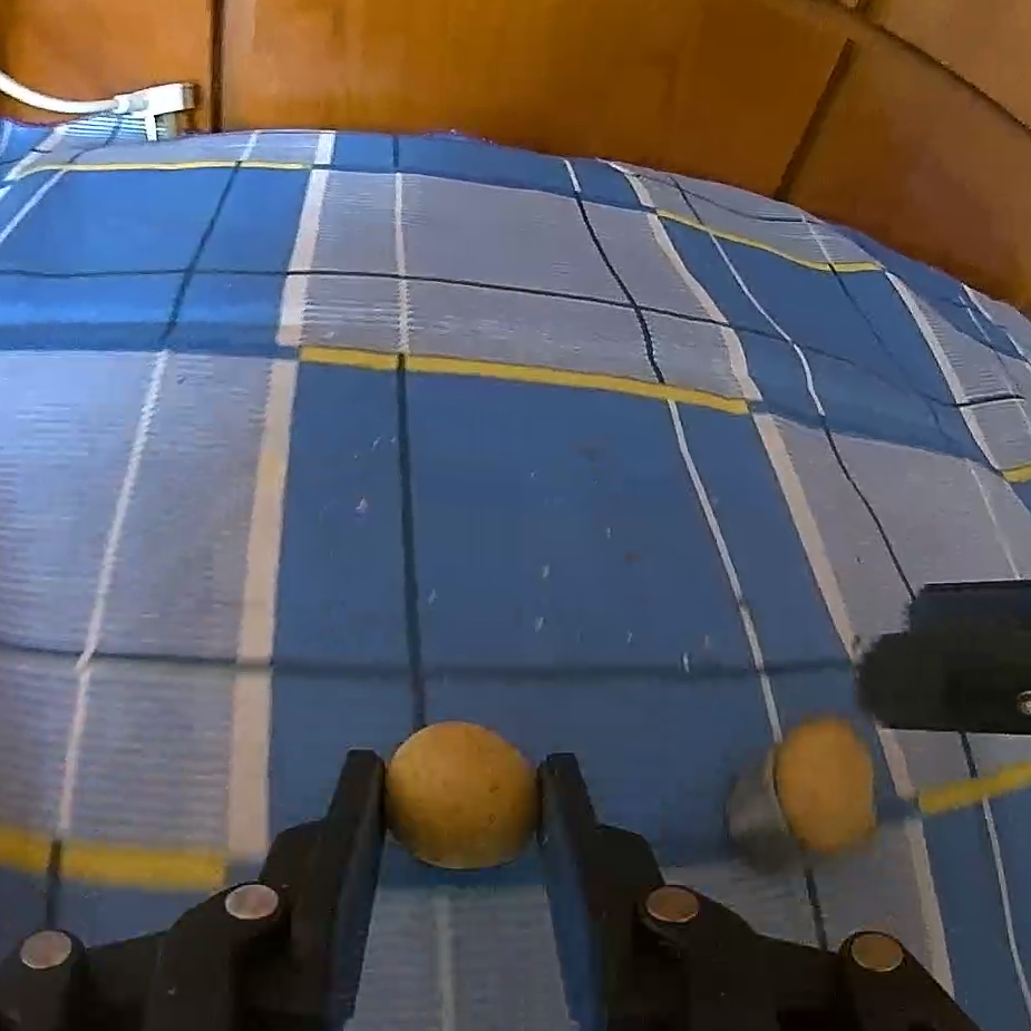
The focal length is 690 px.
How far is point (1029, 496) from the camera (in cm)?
26.3
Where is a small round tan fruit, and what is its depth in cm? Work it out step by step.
Pixel: (460, 810)
Edges: (461, 721), (461, 871)
Size in the image = 871 - 721 = 150 px
True size ~ 2.6 cm
Depth = focal length * true size / size in the image = 690 * 2.6 / 150 = 12.0 cm
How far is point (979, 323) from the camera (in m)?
0.38
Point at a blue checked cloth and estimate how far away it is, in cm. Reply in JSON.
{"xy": [464, 507], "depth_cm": 18.8}
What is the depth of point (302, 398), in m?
0.20
